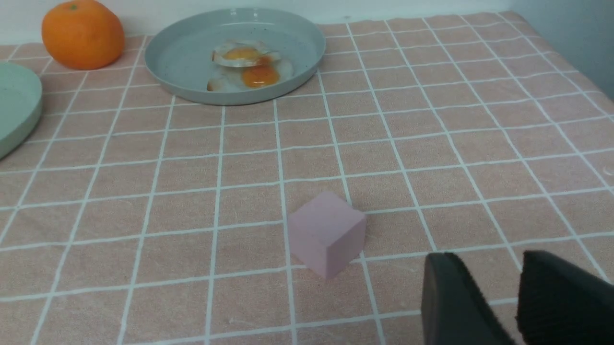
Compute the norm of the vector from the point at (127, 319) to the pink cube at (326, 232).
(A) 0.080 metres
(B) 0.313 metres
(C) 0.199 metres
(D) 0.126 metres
(D) 0.126 metres
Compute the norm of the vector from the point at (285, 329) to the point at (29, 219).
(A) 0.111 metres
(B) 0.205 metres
(B) 0.205 metres
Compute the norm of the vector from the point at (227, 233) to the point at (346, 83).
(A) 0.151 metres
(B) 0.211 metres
(B) 0.211 metres
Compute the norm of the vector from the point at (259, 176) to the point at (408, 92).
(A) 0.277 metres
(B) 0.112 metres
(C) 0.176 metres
(C) 0.176 metres
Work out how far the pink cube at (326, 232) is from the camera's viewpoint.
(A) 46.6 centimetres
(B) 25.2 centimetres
(B) 25.2 centimetres
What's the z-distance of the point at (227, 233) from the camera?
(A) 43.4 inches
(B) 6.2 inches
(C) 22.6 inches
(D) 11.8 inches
(D) 11.8 inches
